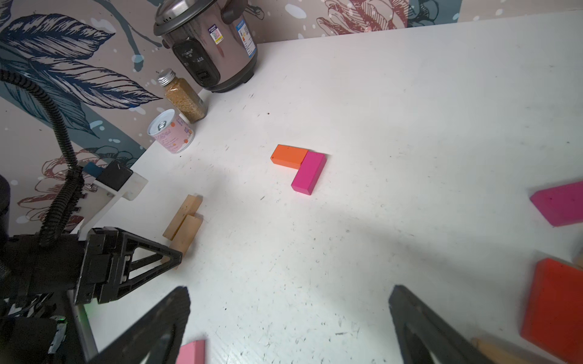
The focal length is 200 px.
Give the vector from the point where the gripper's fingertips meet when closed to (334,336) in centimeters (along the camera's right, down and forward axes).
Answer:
(4.3, 9.1, 10.3)

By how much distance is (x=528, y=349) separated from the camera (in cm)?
15.2

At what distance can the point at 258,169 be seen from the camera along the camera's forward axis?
1.169ft

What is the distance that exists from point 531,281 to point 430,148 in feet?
0.491

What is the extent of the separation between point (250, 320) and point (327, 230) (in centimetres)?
13.1

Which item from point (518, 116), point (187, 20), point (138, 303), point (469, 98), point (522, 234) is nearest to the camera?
point (522, 234)

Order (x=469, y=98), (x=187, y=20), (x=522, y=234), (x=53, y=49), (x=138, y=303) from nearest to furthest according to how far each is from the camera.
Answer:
(x=522, y=234), (x=469, y=98), (x=138, y=303), (x=187, y=20), (x=53, y=49)

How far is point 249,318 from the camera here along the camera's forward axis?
235mm

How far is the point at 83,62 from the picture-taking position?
18.74 inches

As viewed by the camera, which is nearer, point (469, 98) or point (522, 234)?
point (522, 234)

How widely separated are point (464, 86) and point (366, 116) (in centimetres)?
13.4

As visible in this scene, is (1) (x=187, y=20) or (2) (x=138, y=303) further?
(1) (x=187, y=20)

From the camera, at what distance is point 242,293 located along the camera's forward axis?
25.3cm

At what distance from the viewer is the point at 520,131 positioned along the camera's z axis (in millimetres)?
231

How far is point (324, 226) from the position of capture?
259 millimetres

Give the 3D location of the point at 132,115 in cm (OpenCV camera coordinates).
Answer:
(-43.9, -16.8, 57.2)

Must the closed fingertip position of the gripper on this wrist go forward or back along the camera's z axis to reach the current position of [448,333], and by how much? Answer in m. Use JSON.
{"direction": "back", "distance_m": 0.028}

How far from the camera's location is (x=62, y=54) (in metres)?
0.450

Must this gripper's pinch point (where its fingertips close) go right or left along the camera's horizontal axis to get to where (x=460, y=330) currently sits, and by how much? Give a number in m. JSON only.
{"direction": "right", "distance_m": 0.141}

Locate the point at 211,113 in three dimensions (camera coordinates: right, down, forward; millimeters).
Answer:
(-200, -158, 522)

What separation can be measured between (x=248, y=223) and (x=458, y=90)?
349mm

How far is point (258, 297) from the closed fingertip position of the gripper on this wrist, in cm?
17.3

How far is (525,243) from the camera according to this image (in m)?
0.182

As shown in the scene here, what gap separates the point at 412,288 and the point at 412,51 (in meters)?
0.373

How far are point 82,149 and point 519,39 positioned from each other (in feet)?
2.914

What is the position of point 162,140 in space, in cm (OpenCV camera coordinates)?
(-28.2, -8.1, 45.4)
